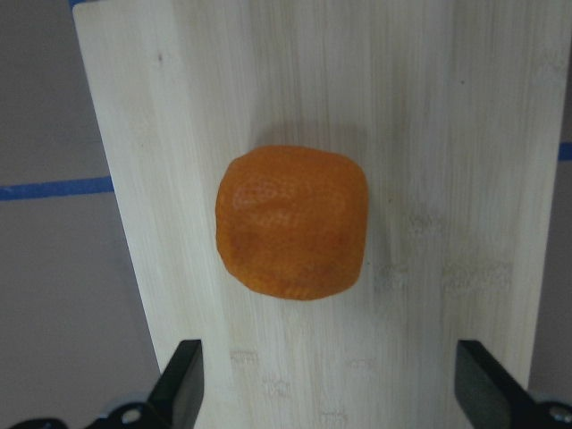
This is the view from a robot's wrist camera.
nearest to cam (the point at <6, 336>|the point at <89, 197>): point at <89, 197>
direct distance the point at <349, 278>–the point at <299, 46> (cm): 11.6
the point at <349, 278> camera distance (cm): 17.9
